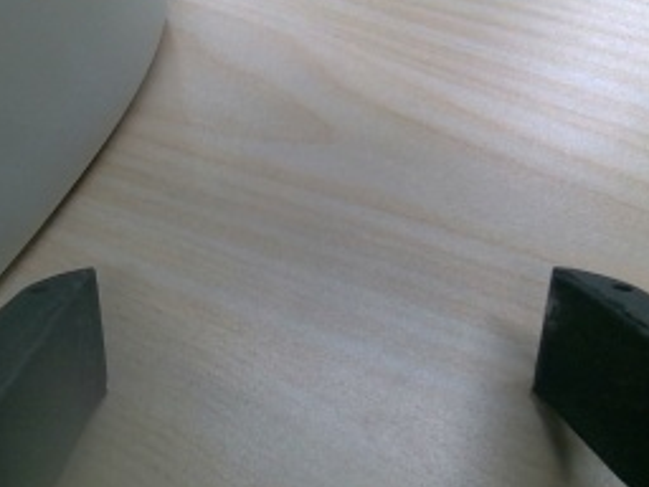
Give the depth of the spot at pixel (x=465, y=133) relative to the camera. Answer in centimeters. 16.7
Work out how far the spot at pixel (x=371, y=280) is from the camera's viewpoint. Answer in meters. 0.142
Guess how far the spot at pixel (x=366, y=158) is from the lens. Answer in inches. 6.3
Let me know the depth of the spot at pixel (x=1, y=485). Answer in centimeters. 6.3
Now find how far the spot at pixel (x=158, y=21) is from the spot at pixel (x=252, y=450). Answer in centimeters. 13.5
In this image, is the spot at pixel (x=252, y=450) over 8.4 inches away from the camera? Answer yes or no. no
